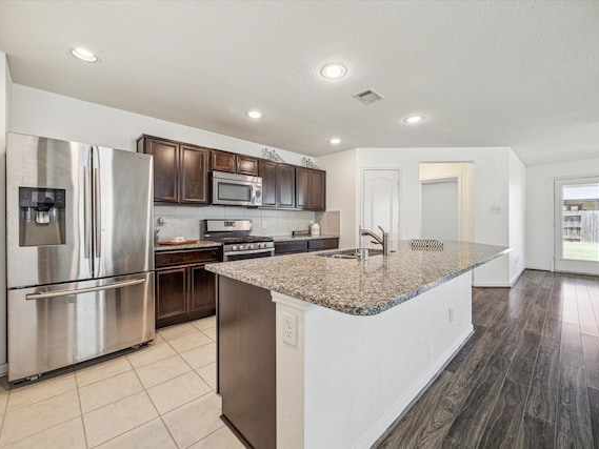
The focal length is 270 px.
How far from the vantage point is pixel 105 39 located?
180cm

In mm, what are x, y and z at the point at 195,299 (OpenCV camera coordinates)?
(-1154, 826, 2965)

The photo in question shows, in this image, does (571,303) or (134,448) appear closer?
(134,448)

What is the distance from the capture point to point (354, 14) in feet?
5.11

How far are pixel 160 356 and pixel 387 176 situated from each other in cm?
405

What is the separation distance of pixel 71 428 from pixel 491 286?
5.41 meters

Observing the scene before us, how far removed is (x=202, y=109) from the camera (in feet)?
9.58

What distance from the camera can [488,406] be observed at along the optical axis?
1.66 meters

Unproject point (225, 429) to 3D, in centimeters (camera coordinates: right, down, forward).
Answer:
(-41, 114, 148)

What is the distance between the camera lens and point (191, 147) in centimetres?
319

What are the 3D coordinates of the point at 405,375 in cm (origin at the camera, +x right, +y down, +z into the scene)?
(66, 94, 166)

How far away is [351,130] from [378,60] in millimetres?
1639

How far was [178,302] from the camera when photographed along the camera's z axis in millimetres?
2836

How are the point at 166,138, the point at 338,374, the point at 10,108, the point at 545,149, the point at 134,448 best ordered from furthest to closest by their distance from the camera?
the point at 545,149 > the point at 166,138 > the point at 10,108 > the point at 134,448 > the point at 338,374

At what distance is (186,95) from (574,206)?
7.48m

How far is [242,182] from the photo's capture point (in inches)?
142

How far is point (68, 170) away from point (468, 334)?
146 inches

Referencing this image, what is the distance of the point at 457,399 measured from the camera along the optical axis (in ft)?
5.63

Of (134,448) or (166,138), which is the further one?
(166,138)

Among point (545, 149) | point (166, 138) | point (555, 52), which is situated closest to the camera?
point (555, 52)

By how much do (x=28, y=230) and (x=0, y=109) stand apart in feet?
3.00

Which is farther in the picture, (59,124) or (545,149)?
(545,149)

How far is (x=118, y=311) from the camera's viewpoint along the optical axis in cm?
222
